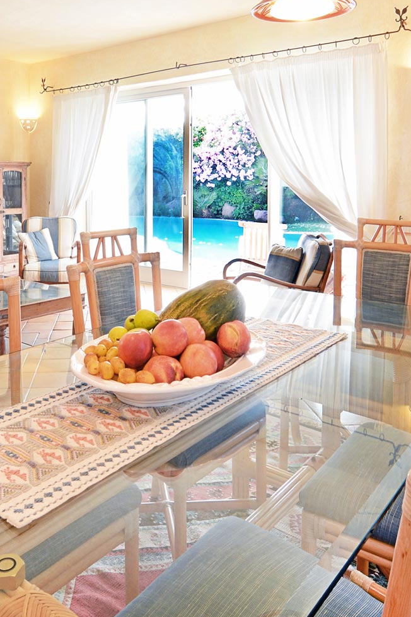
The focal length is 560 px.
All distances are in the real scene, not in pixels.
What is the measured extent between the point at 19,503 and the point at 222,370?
547mm

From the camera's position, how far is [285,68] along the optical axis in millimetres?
4624

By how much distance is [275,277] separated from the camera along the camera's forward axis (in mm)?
4019

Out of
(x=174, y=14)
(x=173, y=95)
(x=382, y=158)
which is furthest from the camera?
(x=173, y=95)

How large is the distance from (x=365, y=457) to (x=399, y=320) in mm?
1210

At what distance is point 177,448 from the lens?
106 centimetres

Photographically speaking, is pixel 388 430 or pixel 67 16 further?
pixel 67 16

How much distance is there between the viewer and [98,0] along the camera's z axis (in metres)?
4.64

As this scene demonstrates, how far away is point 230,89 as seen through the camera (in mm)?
6033

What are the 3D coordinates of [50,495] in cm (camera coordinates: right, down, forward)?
(-25, 30, 90)

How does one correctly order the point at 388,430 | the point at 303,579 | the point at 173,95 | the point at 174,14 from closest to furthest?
the point at 303,579 < the point at 388,430 < the point at 174,14 < the point at 173,95

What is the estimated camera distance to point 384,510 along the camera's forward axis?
0.93 m

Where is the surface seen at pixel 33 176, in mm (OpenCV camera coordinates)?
(-2246, -1727, 7319)

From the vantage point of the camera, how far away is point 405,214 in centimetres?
426

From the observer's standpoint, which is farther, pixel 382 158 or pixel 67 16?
pixel 67 16

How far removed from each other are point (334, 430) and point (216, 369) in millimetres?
290

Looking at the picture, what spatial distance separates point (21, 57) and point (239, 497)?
7.04 meters

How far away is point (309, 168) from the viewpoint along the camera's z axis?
15.1 ft

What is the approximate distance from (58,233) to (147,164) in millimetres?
1293

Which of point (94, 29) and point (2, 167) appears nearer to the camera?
point (94, 29)

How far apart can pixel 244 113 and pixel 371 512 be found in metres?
6.26

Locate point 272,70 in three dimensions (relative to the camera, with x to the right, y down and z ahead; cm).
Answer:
(56, -201, 471)

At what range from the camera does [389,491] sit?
99cm
